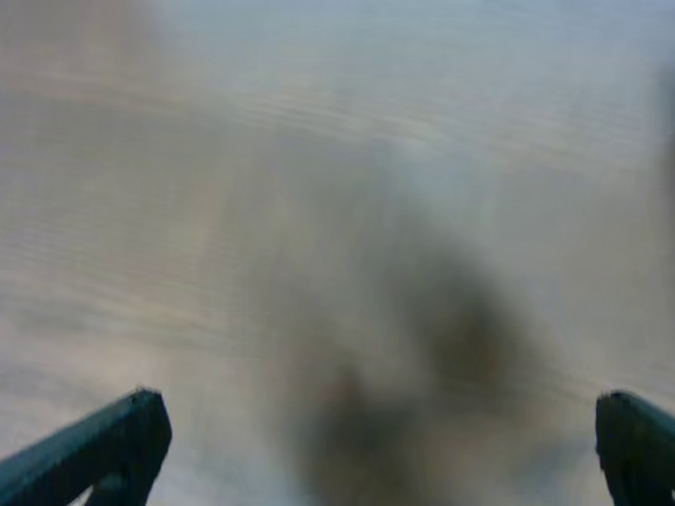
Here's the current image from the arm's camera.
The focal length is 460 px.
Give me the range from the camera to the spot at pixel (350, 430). 24.1 cm
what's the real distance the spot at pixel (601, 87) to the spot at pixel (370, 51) 19.9 cm
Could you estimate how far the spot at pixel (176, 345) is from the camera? 27.7 cm
